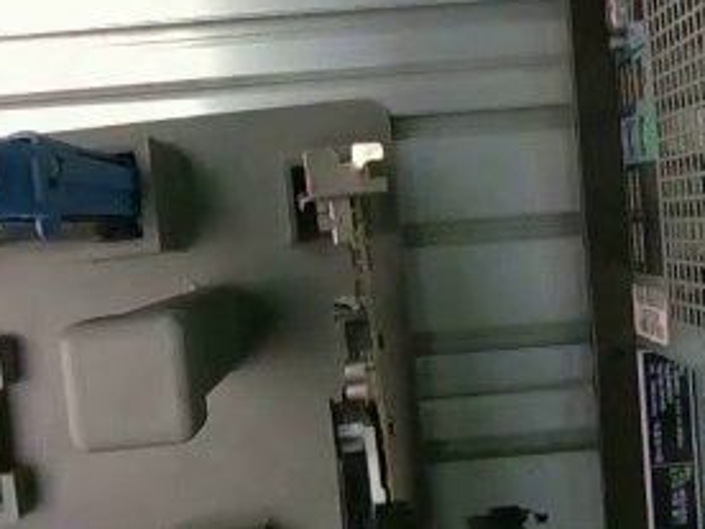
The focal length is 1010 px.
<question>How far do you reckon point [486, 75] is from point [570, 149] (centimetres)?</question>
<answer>approximately 4.1 cm</answer>
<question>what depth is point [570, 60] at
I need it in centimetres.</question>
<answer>approximately 35.1 cm</answer>
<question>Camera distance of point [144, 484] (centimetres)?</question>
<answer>approximately 37.0 cm</answer>
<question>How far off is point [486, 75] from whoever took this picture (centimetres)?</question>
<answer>approximately 36.6 cm</answer>
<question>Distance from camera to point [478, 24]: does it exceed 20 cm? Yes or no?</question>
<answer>yes</answer>
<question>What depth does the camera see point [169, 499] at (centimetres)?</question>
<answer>approximately 37.0 cm</answer>
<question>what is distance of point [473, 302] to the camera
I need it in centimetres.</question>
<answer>approximately 37.0 cm</answer>
